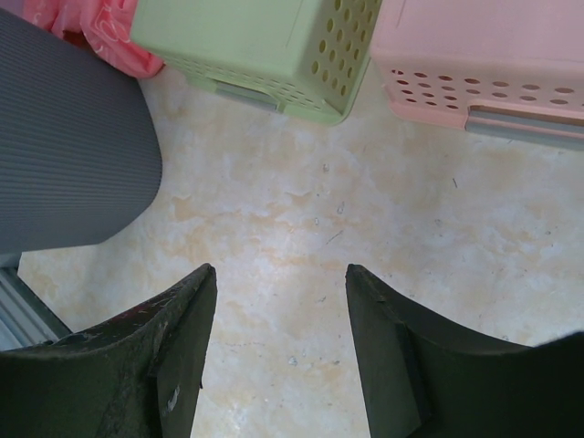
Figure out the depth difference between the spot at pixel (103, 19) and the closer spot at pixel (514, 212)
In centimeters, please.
~13.4 centimeters
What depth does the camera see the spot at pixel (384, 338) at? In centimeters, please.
~9.3 centimeters
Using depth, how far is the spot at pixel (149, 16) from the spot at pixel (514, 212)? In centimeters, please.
~33.2 centimeters
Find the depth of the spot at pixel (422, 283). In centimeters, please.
~27.1 centimeters
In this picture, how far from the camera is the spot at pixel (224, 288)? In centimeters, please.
~36.8 centimeters
